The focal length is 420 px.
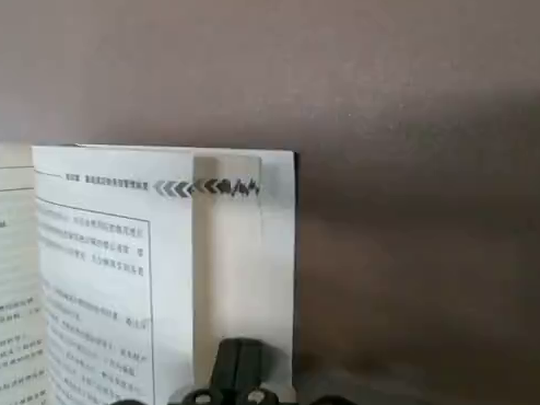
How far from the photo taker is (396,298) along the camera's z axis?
114 mm

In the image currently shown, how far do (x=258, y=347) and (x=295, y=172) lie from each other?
0.195 feet

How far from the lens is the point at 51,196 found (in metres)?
0.18

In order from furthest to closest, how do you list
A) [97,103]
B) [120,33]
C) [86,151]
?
[97,103]
[120,33]
[86,151]

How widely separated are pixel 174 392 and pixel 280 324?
50 millimetres

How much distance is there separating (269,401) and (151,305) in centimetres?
6.8

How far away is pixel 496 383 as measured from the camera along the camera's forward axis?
0.10 meters

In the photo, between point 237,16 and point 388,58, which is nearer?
point 388,58

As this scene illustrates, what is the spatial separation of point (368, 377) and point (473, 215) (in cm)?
5.6

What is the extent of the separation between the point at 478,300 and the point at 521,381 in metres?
0.02

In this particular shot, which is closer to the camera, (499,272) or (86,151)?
(499,272)

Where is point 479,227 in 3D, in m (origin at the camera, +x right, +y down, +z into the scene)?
(0.049, 0.006, 0.098)

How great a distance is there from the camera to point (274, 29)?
0.13 meters

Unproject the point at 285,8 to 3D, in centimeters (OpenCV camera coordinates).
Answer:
(0.5, -6.0, 13.1)

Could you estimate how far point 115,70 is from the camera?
203 mm

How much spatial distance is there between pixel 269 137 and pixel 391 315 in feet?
0.22

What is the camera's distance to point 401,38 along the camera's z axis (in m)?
0.11

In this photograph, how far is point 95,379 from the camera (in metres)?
0.18

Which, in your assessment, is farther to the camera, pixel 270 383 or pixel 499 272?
pixel 270 383

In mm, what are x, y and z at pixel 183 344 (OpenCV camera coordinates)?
(-31, 51, 150)

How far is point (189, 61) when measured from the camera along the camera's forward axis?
0.16 m

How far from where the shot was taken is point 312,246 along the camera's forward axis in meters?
0.13

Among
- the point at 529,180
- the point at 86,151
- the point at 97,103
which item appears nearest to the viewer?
the point at 529,180
